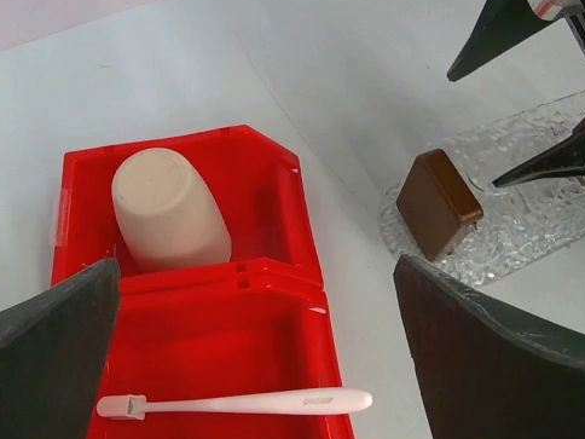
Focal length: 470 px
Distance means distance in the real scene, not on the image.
From point (1, 0) to point (573, 179) it is 57.2 cm.
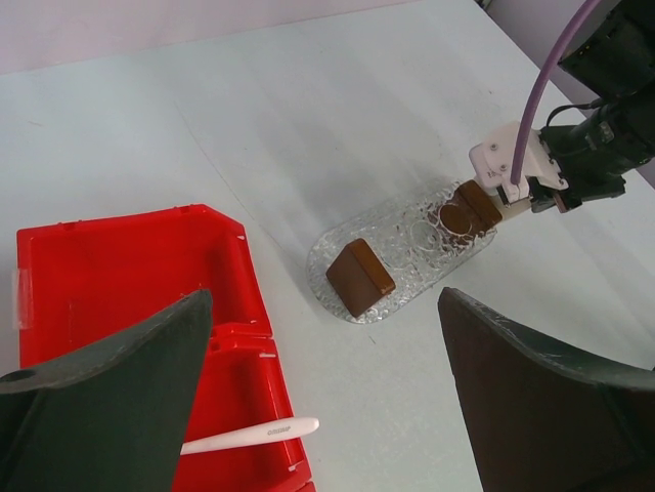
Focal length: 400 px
From point (358, 244) to point (476, 384) it is 26.4 cm.
